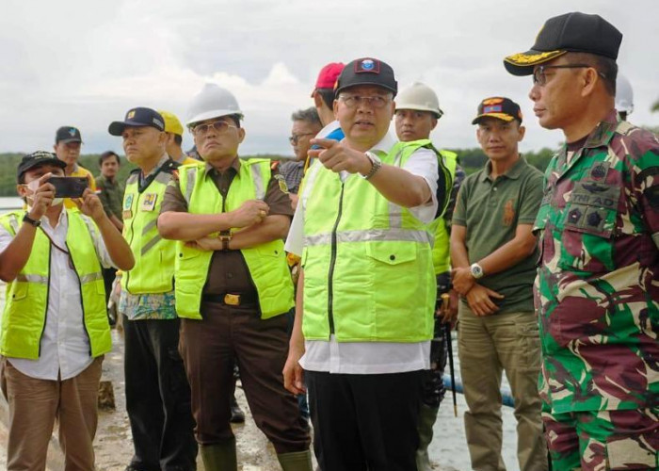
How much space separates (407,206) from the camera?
269 centimetres

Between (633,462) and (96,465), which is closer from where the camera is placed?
(633,462)

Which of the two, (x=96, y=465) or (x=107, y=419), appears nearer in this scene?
(x=96, y=465)

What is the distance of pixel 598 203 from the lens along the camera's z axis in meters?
2.32

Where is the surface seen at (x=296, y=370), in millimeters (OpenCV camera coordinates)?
(-147, 596, 3170)

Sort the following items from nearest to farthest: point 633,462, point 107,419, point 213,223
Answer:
point 633,462, point 213,223, point 107,419

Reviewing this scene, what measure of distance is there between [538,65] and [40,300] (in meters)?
2.75

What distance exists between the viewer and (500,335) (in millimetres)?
4164

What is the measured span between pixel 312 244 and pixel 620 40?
54.6 inches

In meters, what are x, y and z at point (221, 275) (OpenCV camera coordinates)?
(-0.56, 0.21, 3.74)

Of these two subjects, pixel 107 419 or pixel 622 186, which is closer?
pixel 622 186

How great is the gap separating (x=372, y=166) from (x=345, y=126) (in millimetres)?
515

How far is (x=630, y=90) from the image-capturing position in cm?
513

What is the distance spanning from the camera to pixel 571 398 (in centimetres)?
236

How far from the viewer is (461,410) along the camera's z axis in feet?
24.2

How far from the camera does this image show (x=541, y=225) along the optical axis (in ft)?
8.38

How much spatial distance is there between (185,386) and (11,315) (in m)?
1.10

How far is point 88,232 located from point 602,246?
2892 millimetres

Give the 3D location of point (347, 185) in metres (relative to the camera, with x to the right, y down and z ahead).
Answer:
(0.07, -0.21, 2.93)

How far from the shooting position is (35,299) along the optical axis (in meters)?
3.78

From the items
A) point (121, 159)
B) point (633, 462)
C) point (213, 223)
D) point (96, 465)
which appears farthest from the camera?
point (121, 159)

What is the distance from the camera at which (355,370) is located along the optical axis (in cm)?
279

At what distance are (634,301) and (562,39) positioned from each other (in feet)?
3.01
